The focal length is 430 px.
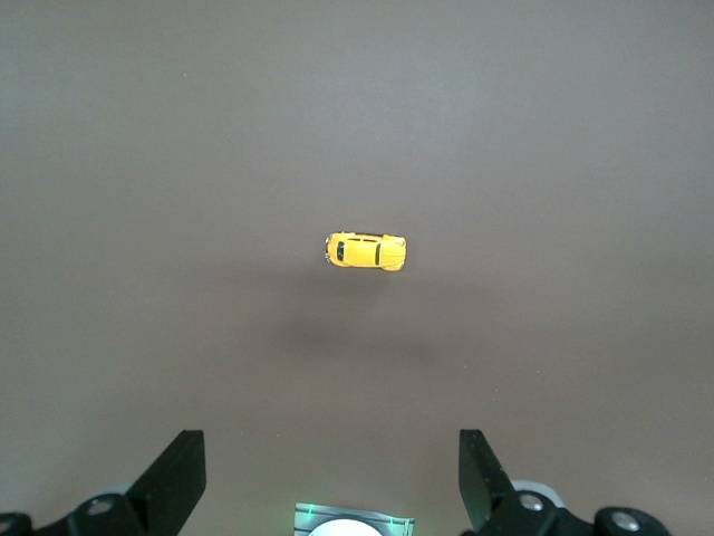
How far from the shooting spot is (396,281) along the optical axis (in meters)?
0.612

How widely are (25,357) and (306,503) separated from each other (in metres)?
0.497

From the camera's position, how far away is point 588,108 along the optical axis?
55.0 cm

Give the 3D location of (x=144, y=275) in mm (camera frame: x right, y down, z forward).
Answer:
(-315, 3, 628)

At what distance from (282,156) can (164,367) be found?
0.367m

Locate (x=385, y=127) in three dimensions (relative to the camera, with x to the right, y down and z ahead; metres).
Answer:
(0.033, -0.191, 0.568)

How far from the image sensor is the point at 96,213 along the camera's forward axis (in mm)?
612

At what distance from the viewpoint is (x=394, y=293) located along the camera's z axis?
2.021 feet

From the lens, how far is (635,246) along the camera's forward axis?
1.916 ft

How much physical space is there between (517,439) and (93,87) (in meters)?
0.782

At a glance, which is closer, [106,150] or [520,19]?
[520,19]

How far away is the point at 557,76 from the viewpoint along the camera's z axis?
54.3 centimetres

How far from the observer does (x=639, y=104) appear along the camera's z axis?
54.5 cm

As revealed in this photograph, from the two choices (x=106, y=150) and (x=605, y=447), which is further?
(x=605, y=447)

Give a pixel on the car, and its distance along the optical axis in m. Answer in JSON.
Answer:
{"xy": [366, 251], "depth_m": 0.571}

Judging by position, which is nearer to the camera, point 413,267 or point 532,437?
point 413,267

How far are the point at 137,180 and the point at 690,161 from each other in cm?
74.0

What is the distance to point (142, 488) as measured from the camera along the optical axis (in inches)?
4.53
